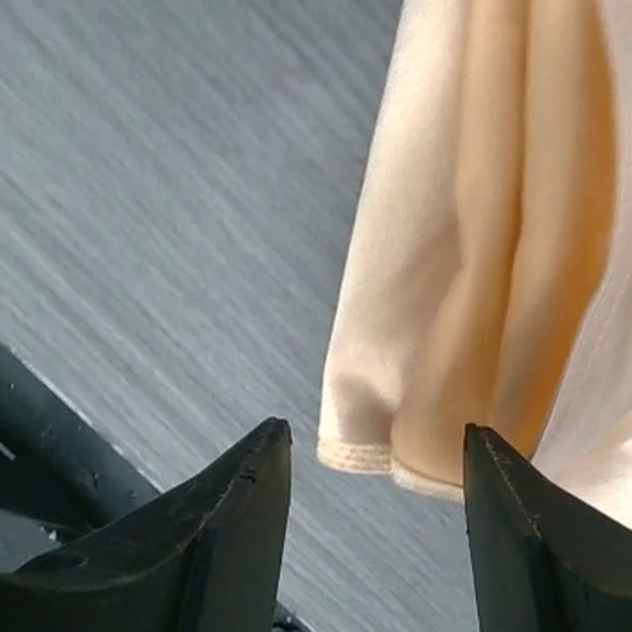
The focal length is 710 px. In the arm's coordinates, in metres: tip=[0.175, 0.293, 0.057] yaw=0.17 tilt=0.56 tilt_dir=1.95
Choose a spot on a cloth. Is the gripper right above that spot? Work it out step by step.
Cloth: pixel (602, 87)
Where the gripper would land: (388, 399)
Offset right in the picture: about 0.045 m
Offset up in the picture: about 0.071 m
Picture right, in the arm's axes = (cos(yaw), sin(yaw)) = (cos(0.17), sin(0.17)) = (0.986, 0.169)
Picture up, in the arm's axes = (-sin(yaw), cos(yaw)) = (-0.169, 0.986)
Move = offset right * picture right + offset up * picture up = 0.045 * (0.986, 0.169) + 0.071 * (-0.169, 0.986) = (0.032, 0.078) m
Target = tip + move = (0.175, 0.293) + (0.032, 0.078) = (0.207, 0.371) m
Distance to move = sqrt(0.032^2 + 0.078^2) = 0.084 m
Lined up (within 0.02 m)? 0.084 >= 0.02, so no
